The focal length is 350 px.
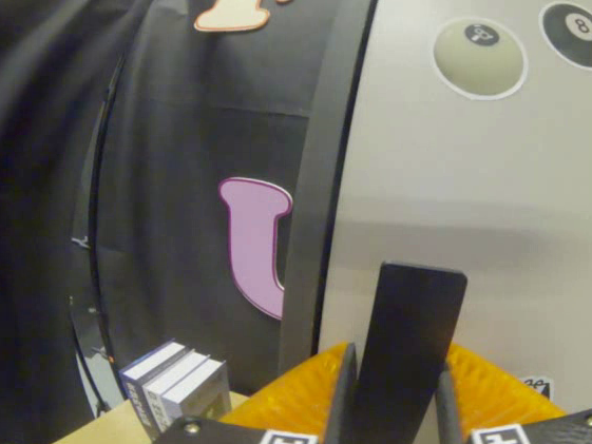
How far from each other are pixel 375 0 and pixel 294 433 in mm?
203

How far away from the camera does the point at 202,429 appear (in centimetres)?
7.0

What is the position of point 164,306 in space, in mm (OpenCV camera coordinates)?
(-278, 192, 653)

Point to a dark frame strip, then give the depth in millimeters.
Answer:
(328,132), 148 millimeters

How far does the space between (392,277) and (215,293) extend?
565mm

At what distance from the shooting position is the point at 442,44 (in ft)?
0.423

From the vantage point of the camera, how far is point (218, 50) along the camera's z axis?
62.1cm

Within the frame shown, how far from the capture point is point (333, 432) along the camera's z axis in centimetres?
7.6

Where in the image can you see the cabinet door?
(555, 162)

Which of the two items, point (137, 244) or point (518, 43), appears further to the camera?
point (137, 244)

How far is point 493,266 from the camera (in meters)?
0.129

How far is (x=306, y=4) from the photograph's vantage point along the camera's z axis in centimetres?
56.0

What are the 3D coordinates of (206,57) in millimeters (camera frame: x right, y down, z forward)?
(-210, -377, 629)

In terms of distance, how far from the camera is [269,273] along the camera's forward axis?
1.947ft

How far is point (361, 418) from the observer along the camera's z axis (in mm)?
114

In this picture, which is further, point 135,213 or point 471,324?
point 135,213

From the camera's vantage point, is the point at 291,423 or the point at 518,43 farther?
the point at 518,43

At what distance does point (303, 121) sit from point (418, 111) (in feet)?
1.490

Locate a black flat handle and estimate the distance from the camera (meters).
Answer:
[407,321], 0.107 meters

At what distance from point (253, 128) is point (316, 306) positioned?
509 mm
